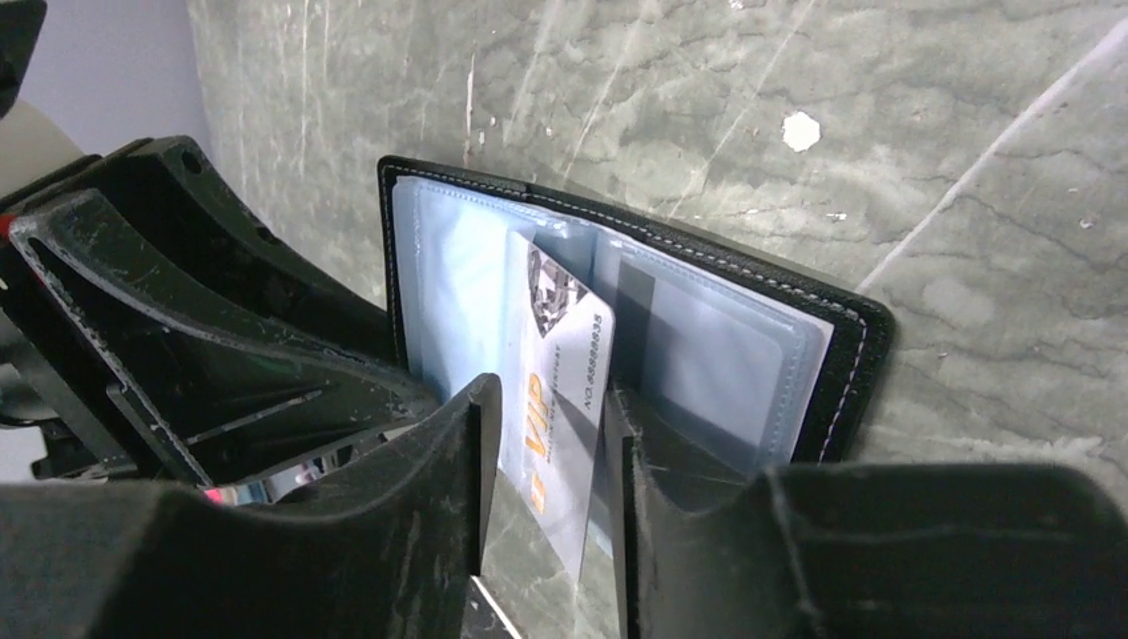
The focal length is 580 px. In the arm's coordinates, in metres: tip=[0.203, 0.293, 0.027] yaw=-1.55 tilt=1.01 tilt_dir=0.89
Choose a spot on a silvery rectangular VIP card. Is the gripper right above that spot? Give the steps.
Silvery rectangular VIP card: at (565, 316)
Going straight down, the gripper lands at: (558, 387)
Error right in the image: about 0.005 m
Error up in the image: about 0.020 m
Image right, in the arm's axes = (cos(yaw), sin(yaw)) = (cos(-1.55), sin(-1.55)) = (0.021, -1.000)
Image up, in the arm's axes = (-sin(yaw), cos(yaw)) = (1.000, 0.021)
Move = error right * image right + error up * image up = 0.005 * (0.021, -1.000) + 0.020 * (1.000, 0.021) = (0.020, -0.005) m
Goal = tip + move = (0.203, 0.293) + (0.020, -0.005) = (0.223, 0.288) m
Distance to move = sqrt(0.020^2 + (-0.005)^2) = 0.021 m
Lined up (within 0.02 m)? 0.021 >= 0.02, so no
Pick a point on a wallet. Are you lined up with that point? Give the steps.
Wallet: at (749, 349)
Going straight down, the gripper lands at: (558, 387)
Error right in the image: about 0.049 m
Error up in the image: about 0.021 m
Image right, in the arm's axes = (cos(yaw), sin(yaw)) = (cos(-1.55), sin(-1.55)) = (0.021, -1.000)
Image up, in the arm's axes = (-sin(yaw), cos(yaw)) = (1.000, 0.021)
Move = error right * image right + error up * image up = 0.049 * (0.021, -1.000) + 0.021 * (1.000, 0.021) = (0.022, -0.049) m
Goal = tip + move = (0.203, 0.293) + (0.022, -0.049) = (0.225, 0.244) m
Distance to move = sqrt(0.022^2 + (-0.049)^2) = 0.054 m
Lined up (within 0.02 m)? 0.054 >= 0.02, so no
